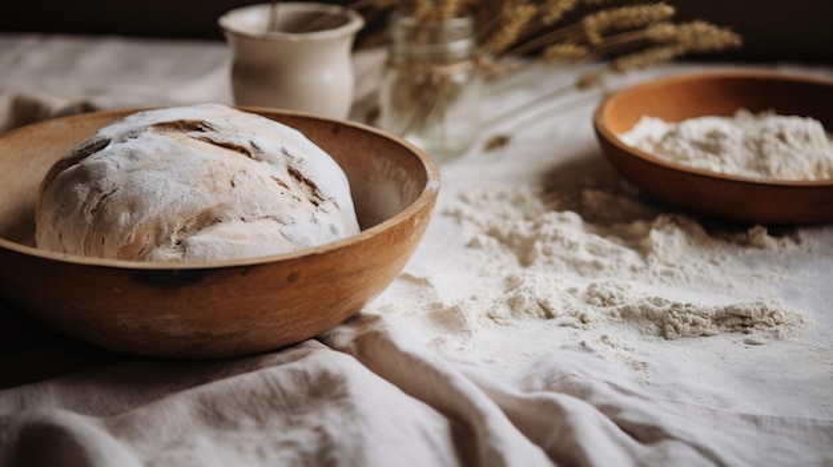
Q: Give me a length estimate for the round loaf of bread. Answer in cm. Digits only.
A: 19.4
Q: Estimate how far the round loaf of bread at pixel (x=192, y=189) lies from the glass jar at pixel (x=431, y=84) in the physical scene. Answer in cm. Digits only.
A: 39.5
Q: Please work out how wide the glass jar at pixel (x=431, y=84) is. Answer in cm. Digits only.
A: 8.8
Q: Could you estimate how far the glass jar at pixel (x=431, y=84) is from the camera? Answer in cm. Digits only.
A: 120.9
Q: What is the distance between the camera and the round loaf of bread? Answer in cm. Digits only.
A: 85.9
